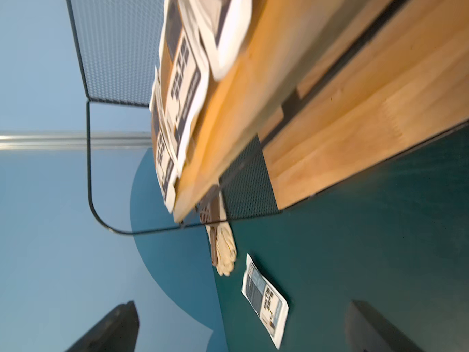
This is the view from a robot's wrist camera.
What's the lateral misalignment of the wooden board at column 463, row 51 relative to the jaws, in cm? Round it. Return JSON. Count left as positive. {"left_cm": -14}
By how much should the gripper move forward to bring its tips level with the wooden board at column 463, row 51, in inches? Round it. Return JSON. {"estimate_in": 4}
